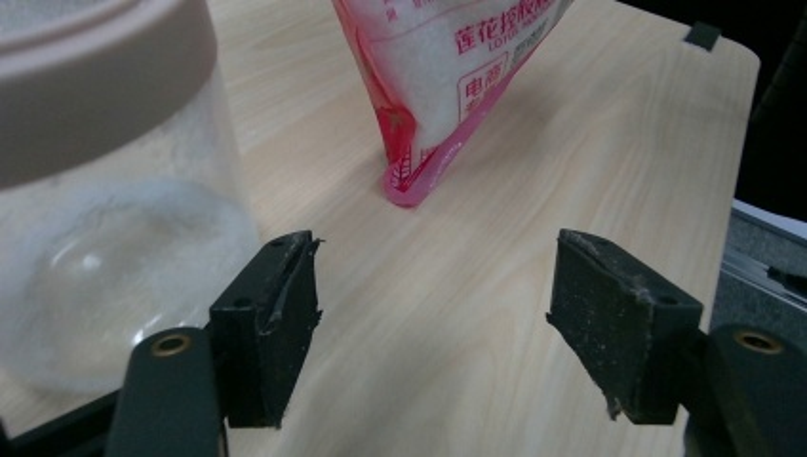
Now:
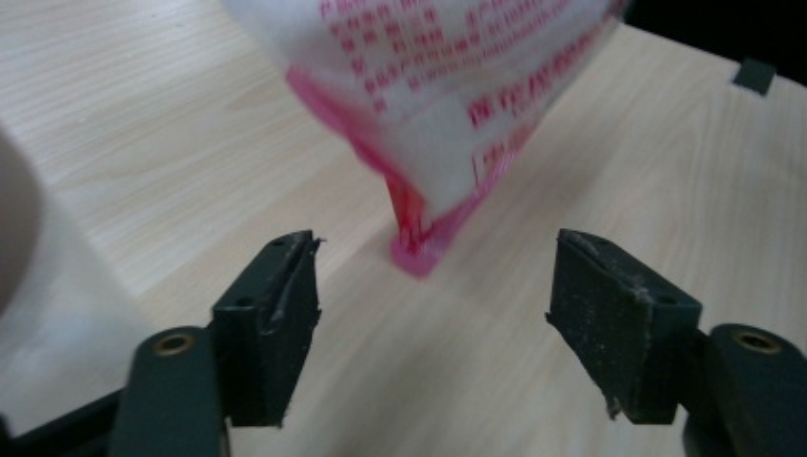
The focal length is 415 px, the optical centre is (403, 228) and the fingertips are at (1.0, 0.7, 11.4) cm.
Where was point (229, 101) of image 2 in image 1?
[256, 42]
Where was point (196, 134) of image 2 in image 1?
[230, 66]
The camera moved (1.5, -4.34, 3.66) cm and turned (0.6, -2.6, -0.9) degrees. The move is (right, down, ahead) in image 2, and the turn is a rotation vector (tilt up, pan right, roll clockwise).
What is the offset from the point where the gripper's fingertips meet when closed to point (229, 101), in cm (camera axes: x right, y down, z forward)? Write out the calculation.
In image 1: (256, 42)
Lens distortion: small
With the camera's turn undone = (256, 42) rotated by (-0.6, 2.6, 0.9) degrees = (280, 48)
Shift in y = 48 − 101 = -53 px
Pixels from centre = 48 − 228 = -180 px
Depth = (focal length × move down − pixels from centre × move ahead) ÷ shift = (415 × (-4.34) − (-180) × 3.66) ÷ (-53) = (-1801.1 − (-658.8)) ÷ (-53) = -1142.3 ÷ (-53) = 21.6 cm
Right of the camera = (x − centre x) × depth ÷ focal length = (229 − 403) × 21.6 ÷ 415 = -9.1 cm
Down from the camera = (y − centre y) × depth ÷ focal length = (101 − 228) × 21.6 ÷ 415 = -6.6 cm
From the fingertips = (right, down, depth) − fingertips = (-9.1, -6.6, 21.6) − (1.0, 0.7, 11.4) = (-10.1, -7.3, 10.2) cm
If I closed now, would that point be between the fingertips? no
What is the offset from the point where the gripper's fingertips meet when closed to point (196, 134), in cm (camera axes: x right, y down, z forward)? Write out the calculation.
In image 1: (230, 66)
Lens distortion: small
With the camera's turn undone = (230, 66) rotated by (-0.6, 2.6, 0.9) degrees = (255, 71)
Shift in y = 71 − 134 = -63 px
Pixels from centre = 71 − 228 = -157 px
Depth = (focal length × move down − pixels from centre × move ahead) ÷ shift = (415 × (-4.34) − (-157) × 3.66) ÷ (-63) = (-1801.1 − (-574.62)) ÷ (-63) = -1226.48 ÷ (-63) = 19.5 cm
Right of the camera ≈ -9.9 cm
Down from the camera ≈ -4.5 cm
From the fingertips = (right, down, depth) − fingertips = (-9.9, -4.5, 19.5) − (1.0, 0.7, 11.4) = (-10.9, -5.2, 8.1) cm
If I closed now, would that point be between the fingertips? no
